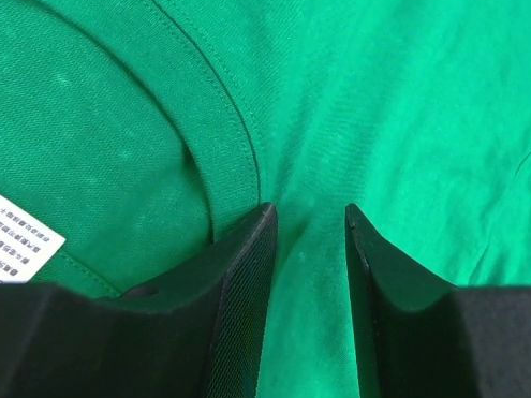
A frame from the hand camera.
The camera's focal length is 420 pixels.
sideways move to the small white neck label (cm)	left: 7
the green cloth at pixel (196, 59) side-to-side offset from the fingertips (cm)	left: 3
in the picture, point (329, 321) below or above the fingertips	below
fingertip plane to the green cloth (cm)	3
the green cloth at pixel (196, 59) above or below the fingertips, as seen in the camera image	above
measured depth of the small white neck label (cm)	10
